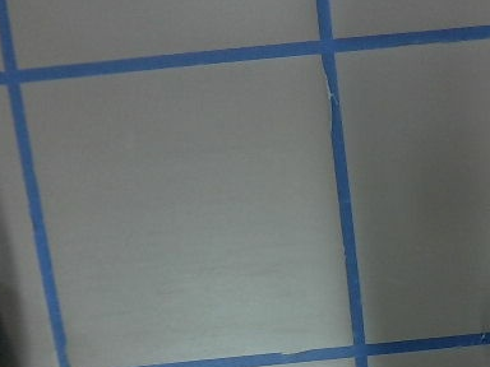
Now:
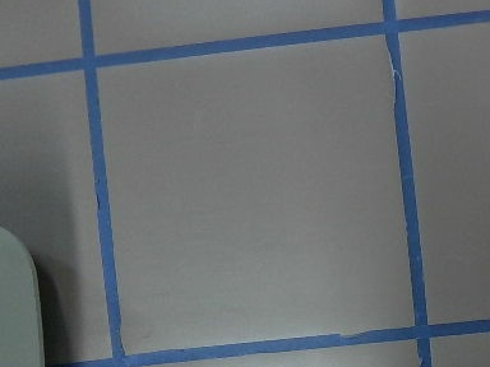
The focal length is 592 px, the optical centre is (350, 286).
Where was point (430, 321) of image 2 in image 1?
[368, 341]
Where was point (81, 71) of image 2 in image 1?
[3, 87]
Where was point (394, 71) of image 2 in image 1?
[331, 93]
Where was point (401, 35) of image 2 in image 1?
[337, 55]
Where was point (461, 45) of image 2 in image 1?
[401, 66]
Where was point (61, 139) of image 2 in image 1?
out of view
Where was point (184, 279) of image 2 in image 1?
[126, 301]
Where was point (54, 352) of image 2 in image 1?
out of view
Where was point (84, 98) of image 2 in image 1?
[11, 116]
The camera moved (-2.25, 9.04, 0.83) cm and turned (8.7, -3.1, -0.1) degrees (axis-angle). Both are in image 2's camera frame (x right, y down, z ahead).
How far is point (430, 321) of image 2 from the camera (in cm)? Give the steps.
Same point in image 1: (368, 341)
Lens distortion: small
Corrected for the turn = (368, 341) rotated by (-8.7, 3.1, 0.1) degrees = (401, 434)
Disparity in y = 434 − 321 = 113 px
Pixels from centre = 434 − 286 = 148 px
Depth = (focal length × move down − pixels from centre × move ahead) / disparity = (592 × 9.04 − 148 × 0.83) / 113 = (5351.68 − 122.84) / 113 = 5228.84 / 113 = 46.3 cm
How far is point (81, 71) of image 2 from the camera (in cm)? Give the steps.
Same point in image 1: (3, 87)
Lens distortion: small
Corrected for the turn = (3, 87) rotated by (-8.7, 3.1, 0.1) degrees = (57, 187)
Disparity in y = 187 − 71 = 116 px
Pixels from centre = 187 − 286 = -99 px
Depth = (focal length × move down − pixels from centre × move ahead) / disparity = (592 × 9.04 − (-99) × 0.83) / 116 = (5351.68 − (-82.17)) / 116 = 5433.85 / 116 = 46.8 cm
